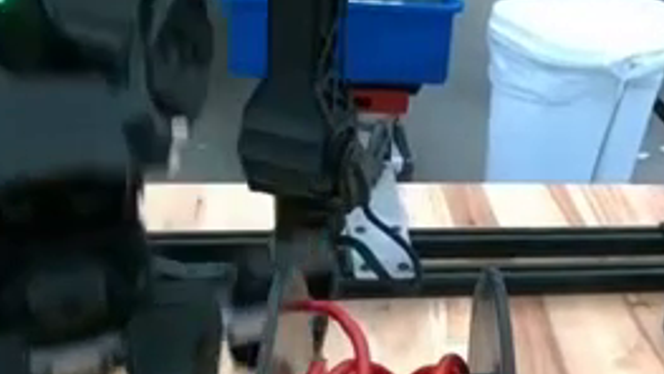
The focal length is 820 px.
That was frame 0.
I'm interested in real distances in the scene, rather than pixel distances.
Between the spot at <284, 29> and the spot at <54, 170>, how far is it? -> 32.5 cm
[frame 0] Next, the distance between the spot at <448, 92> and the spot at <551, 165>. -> 110.6 cm
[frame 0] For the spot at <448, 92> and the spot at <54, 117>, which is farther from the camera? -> The spot at <448, 92>
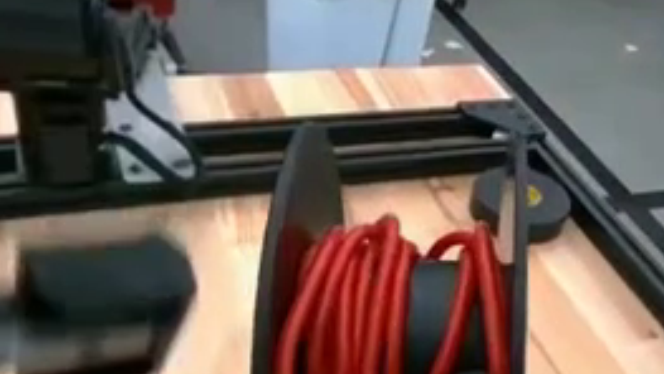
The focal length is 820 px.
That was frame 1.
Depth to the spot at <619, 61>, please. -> 281.6 cm
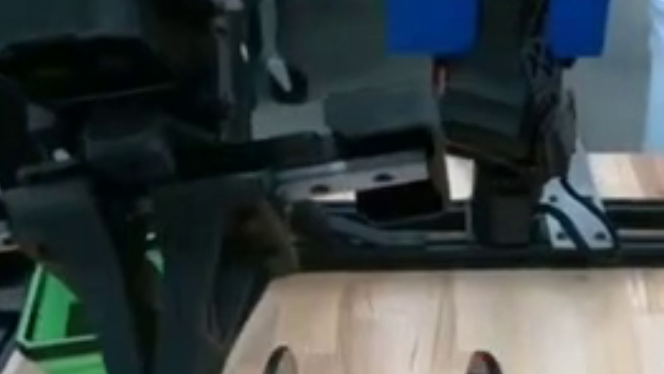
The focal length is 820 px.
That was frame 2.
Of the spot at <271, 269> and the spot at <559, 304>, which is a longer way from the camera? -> The spot at <559, 304>
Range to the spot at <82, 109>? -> 25.3 cm
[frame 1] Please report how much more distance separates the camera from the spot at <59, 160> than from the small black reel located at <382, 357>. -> 45.0 cm
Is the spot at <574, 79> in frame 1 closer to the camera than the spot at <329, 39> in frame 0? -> No
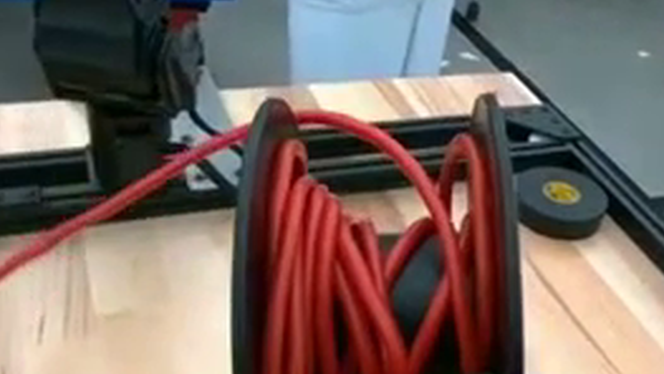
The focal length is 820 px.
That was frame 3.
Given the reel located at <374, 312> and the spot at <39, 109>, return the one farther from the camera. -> The spot at <39, 109>
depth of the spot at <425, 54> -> 190.2 cm
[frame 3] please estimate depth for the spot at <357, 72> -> 183.9 cm
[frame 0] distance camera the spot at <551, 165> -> 182.0 cm
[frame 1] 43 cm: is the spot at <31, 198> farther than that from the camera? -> Yes
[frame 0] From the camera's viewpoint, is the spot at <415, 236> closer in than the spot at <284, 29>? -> No
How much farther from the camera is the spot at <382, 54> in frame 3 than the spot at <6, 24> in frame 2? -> 159.8 cm
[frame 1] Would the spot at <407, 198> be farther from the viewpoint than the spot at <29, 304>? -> Yes
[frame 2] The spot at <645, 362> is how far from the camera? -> 53.6 cm
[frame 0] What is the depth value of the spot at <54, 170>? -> 24.3 cm
